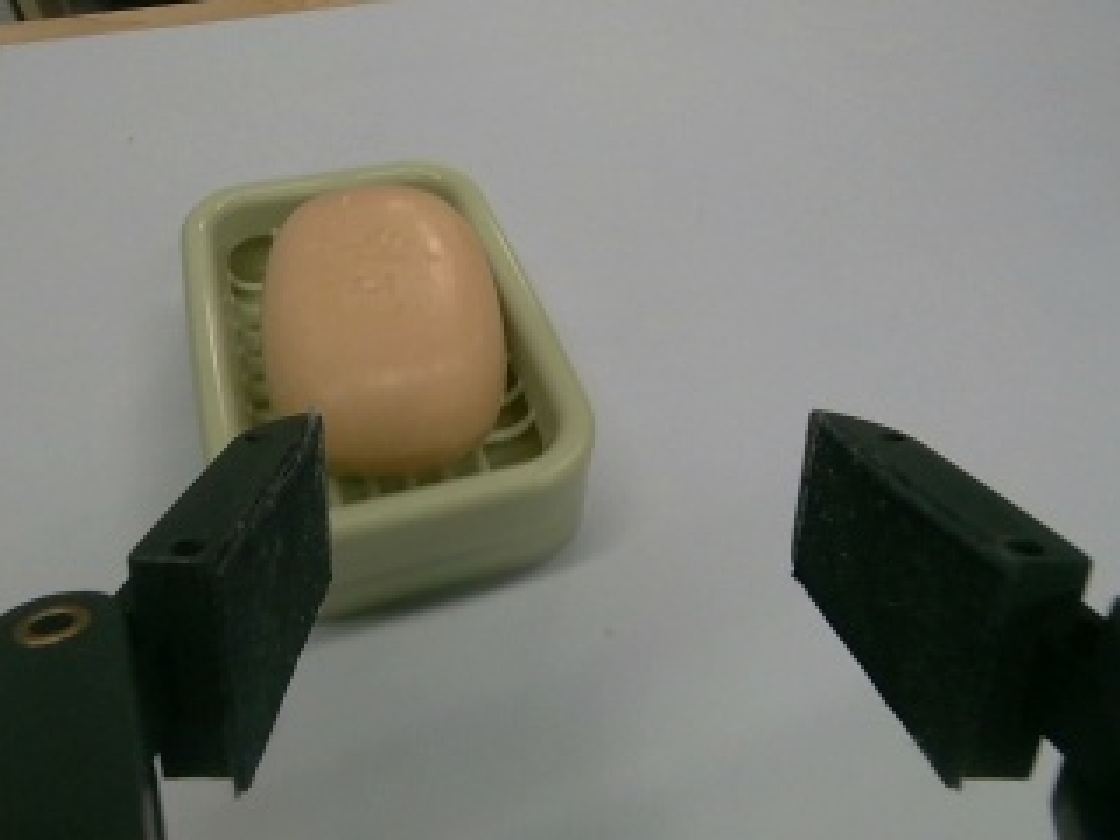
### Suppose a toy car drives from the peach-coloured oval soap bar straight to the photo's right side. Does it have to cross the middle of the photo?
yes

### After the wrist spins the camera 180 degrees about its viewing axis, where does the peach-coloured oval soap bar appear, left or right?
right

